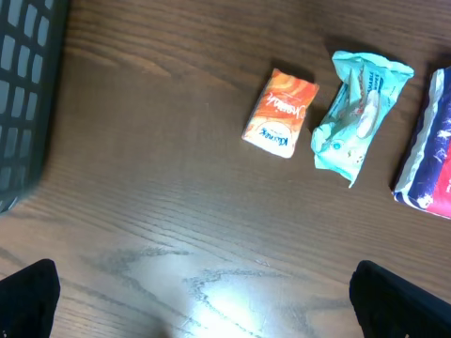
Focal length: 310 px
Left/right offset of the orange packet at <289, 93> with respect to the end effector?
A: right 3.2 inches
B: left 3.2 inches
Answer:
A
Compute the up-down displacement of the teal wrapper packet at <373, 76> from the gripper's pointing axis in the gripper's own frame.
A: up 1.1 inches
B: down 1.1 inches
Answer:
A
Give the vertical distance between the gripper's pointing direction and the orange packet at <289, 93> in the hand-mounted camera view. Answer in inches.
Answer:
up 0.4 inches
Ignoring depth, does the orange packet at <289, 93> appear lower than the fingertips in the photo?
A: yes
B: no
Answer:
B
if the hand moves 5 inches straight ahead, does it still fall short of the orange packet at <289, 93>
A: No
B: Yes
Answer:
B
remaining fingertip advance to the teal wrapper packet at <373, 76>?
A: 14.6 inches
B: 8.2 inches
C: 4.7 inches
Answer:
B
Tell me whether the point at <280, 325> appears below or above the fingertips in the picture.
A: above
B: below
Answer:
B
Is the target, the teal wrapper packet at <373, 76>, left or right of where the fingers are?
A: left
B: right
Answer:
B
